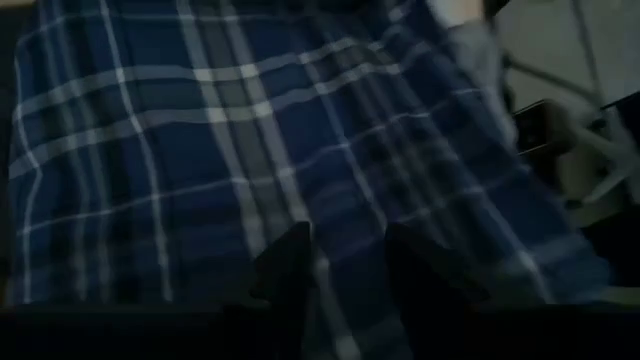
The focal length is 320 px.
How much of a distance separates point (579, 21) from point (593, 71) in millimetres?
421

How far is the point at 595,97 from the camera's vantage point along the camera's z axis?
1975 millimetres

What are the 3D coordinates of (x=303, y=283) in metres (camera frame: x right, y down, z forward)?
(-0.005, 0.026, 0.085)

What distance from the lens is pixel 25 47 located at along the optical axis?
0.442 ft

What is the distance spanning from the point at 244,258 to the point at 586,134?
2204mm

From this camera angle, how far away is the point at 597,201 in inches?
62.45

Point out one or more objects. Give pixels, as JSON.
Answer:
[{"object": "plaid", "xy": [344, 240]}]

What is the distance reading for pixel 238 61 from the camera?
160 mm

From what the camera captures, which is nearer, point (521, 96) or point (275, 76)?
point (275, 76)

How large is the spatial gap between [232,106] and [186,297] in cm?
8.4

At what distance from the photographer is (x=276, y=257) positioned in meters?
0.077

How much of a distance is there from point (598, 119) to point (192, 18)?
2.430 metres

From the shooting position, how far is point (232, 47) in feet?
0.530

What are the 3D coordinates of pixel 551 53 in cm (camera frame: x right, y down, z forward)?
(141.0, -79.8, 197.1)

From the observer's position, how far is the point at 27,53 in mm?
134

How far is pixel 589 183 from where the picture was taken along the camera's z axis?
5.292ft

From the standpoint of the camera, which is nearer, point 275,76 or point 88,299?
point 88,299
